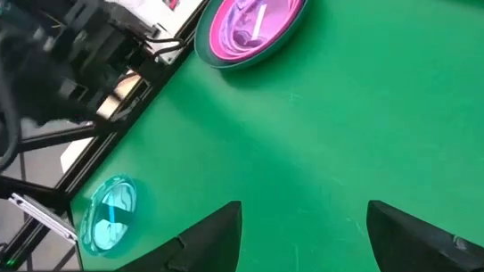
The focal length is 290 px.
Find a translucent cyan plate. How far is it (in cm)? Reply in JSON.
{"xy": [109, 218], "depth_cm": 54.7}
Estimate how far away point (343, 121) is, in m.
0.381
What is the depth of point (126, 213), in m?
0.531
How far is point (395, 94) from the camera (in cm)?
35.8
